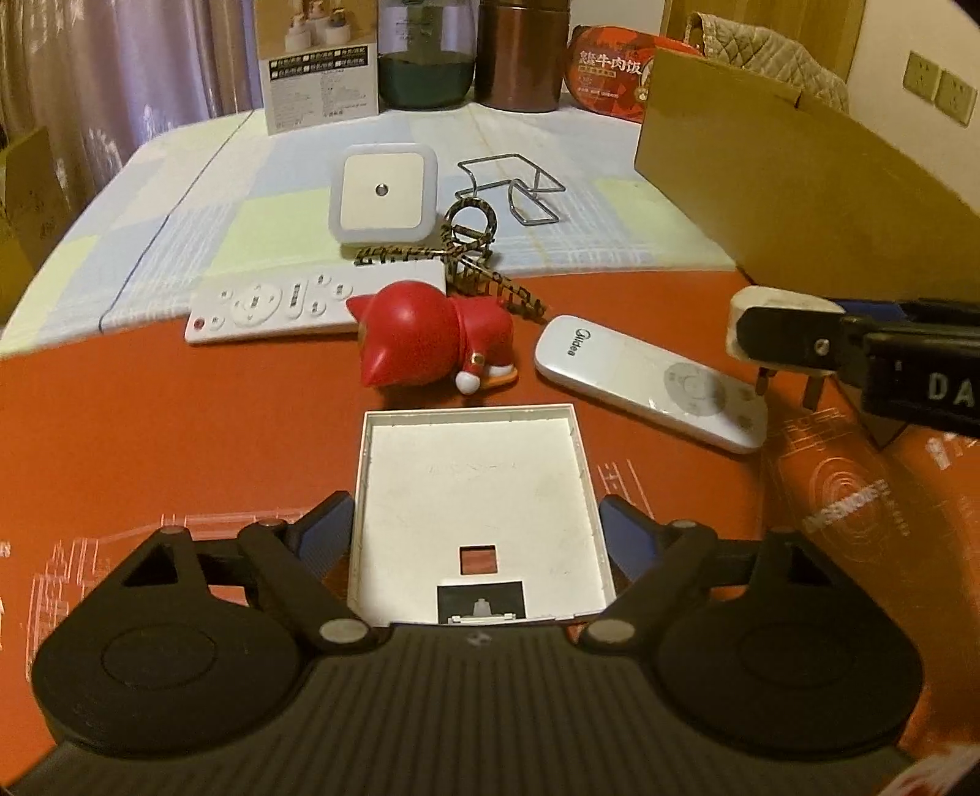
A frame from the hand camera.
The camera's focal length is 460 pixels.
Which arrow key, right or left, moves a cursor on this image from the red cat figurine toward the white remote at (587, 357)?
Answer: right
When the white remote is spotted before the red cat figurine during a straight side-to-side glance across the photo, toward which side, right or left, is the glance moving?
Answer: left
